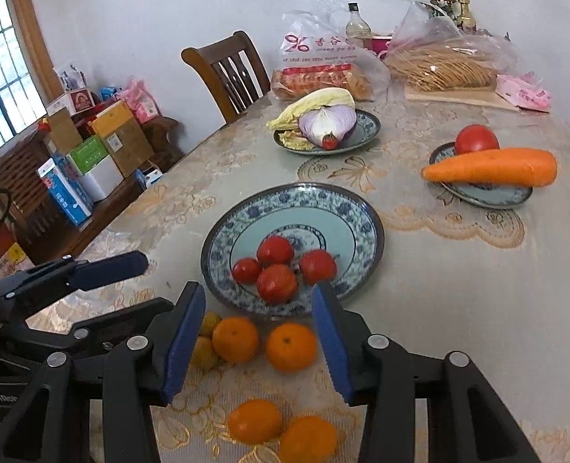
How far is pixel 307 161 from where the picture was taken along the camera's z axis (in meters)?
0.402

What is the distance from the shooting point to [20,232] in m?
1.169

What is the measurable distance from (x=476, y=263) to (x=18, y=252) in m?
1.582

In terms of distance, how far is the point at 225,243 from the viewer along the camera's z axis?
11.52 inches

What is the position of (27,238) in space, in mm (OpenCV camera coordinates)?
(-1596, 76, 1215)

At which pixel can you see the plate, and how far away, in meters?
(356,219), 0.281 meters

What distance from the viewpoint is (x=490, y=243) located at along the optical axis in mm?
229

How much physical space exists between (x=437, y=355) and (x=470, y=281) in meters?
0.077

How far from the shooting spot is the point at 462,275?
21.5 cm

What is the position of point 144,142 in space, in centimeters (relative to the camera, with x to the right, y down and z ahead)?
(-90.6, -57.4, 160.0)

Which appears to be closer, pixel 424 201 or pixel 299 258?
pixel 299 258

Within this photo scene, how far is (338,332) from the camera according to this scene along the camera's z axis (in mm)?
83

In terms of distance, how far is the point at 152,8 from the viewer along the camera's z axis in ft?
3.511

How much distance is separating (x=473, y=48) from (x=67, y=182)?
5.729 ft

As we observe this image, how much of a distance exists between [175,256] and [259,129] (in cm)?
32.8

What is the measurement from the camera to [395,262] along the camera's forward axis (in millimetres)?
245

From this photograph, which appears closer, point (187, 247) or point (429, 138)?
point (187, 247)

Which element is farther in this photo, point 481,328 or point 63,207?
point 63,207
